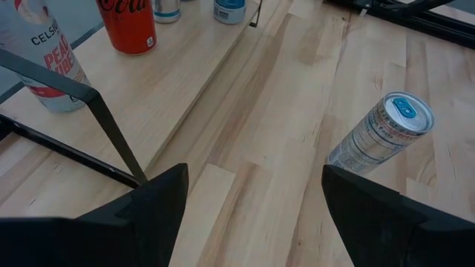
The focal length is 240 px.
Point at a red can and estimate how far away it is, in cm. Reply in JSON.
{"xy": [128, 14], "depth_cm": 29.8}
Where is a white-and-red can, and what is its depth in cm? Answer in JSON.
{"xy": [32, 35], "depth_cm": 20.9}
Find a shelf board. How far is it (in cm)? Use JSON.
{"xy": [151, 84], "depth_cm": 33.1}
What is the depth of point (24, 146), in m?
0.306
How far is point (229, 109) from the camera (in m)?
0.382
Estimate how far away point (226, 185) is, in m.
0.317
